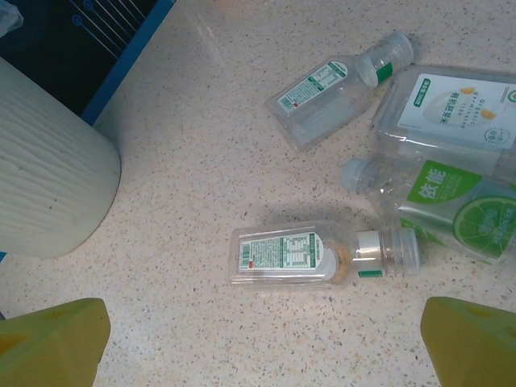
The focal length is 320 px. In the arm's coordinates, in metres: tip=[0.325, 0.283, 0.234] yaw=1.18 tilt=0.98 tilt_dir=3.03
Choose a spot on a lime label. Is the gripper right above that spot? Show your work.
Lime label: pixel (451, 205)
Where the gripper would land: (360, 340)
Offset right in the picture ≈ 0.087 m
Offset up in the picture ≈ 0.089 m
Picture right, in the arm's axes = (cos(yaw), sin(yaw)) = (cos(1.18), sin(1.18)) = (0.381, 0.925)
Picture up, in the arm's axes = (-sin(yaw), cos(yaw)) = (-0.925, 0.381)
Move = offset right × picture right + offset up × picture up = 0.087 × (0.381, 0.925) + 0.089 × (-0.925, 0.381) = (-0.049, 0.114) m
New position = tip + move = (0.325, 0.283) + (-0.049, 0.114) = (0.276, 0.397) m
Length of the move = √((-0.049)² + 0.114²) = 0.124 m
Lined up (within 0.02 m)? 0.124 ≥ 0.02, so no
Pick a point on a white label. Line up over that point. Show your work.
White label: pixel (447, 109)
Where the gripper would land: (360, 340)
Offset right in the picture ≈ 0.106 m
Offset up in the picture ≈ 0.178 m
Picture right, in the arm's axes = (cos(yaw), sin(yaw)) = (cos(1.18), sin(1.18)) = (0.381, 0.925)
Picture up, in the arm's axes = (-sin(yaw), cos(yaw)) = (-0.925, 0.381)
Move = offset right × picture right + offset up × picture up = 0.106 × (0.381, 0.925) + 0.178 × (-0.925, 0.381) = (-0.124, 0.166) m
New position = tip + move = (0.325, 0.283) + (-0.124, 0.166) = (0.201, 0.449) m
Length of the move = √((-0.124)² + 0.166²) = 0.207 m
Lined up before moving (within 0.02 m)? 0.207 ≥ 0.02, so no
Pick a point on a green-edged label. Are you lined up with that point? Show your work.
Green-edged label: pixel (313, 87)
Where the gripper would land: (360, 340)
Offset right in the picture ≈ -0.006 m
Offset up in the picture ≈ 0.237 m
Picture right, in the arm's axes = (cos(yaw), sin(yaw)) = (cos(1.18), sin(1.18)) = (0.381, 0.925)
Picture up, in the arm's axes = (-sin(yaw), cos(yaw)) = (-0.925, 0.381)
Move = offset right × picture right + offset up × picture up = -0.006 × (0.381, 0.925) + 0.237 × (-0.925, 0.381) = (-0.222, 0.085) m
New position = tip + move = (0.325, 0.283) + (-0.222, 0.085) = (0.103, 0.368) m
Length of the move = √((-0.222)² + 0.085²) = 0.238 m
Lined up (within 0.02 m)? 0.238 ≥ 0.02, so no
